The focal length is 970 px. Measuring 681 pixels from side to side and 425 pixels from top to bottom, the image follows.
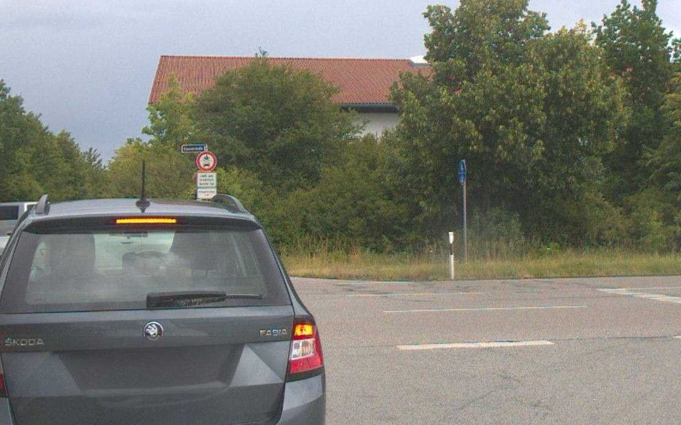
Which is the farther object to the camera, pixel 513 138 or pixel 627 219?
pixel 627 219

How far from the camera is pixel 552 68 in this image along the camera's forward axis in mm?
29982

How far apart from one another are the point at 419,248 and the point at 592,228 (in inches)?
261

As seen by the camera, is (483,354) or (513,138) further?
(513,138)

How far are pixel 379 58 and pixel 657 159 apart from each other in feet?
96.3

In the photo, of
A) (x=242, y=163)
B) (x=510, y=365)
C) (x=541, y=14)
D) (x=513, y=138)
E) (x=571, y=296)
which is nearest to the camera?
(x=510, y=365)

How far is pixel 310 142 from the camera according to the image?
118ft

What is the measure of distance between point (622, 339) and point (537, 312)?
303cm

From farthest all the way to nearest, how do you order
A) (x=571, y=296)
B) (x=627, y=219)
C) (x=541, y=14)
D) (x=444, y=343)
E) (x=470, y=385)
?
(x=627, y=219), (x=541, y=14), (x=571, y=296), (x=444, y=343), (x=470, y=385)

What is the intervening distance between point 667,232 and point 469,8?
9.35m

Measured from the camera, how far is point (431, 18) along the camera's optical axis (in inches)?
1231

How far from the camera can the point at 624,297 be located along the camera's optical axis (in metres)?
15.3

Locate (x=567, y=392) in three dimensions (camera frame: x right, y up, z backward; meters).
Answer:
(1.75, -1.32, -7.44)

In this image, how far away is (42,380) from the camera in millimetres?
3707

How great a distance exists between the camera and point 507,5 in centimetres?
3077

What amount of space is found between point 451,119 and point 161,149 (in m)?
15.3

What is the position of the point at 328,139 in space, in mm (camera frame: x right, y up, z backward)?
(-434, 2624, -36250)

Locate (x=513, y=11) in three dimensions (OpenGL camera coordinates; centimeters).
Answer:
(560, 621, -3092)

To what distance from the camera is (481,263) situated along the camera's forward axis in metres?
24.1

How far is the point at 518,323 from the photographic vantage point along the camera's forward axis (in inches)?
462

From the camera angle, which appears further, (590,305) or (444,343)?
(590,305)

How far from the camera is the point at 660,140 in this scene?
122 ft

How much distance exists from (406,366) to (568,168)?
74.9 feet
